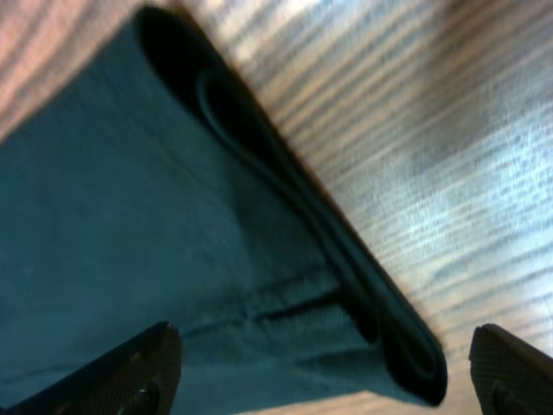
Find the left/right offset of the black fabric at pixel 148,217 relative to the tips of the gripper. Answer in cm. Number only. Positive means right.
-7.1

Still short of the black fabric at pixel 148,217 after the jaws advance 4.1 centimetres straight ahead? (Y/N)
Y.

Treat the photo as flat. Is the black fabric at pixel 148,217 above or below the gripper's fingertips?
Above.

